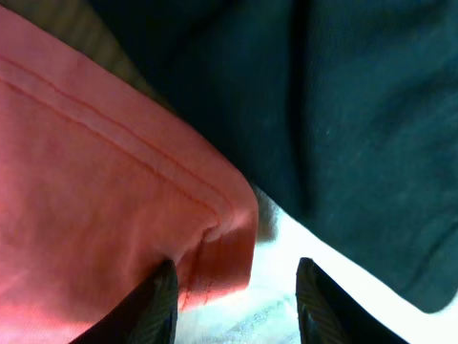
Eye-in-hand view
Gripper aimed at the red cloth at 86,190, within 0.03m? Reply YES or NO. NO
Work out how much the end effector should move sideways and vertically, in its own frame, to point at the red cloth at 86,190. left 0.046m / up 0.026m
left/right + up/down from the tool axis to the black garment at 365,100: right 0.039m / up 0.052m
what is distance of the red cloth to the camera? roughly 0.095m
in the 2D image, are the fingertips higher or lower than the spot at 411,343 higher
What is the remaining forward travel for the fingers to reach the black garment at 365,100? roughly 0.020m
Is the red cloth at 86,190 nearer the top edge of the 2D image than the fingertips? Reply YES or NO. YES
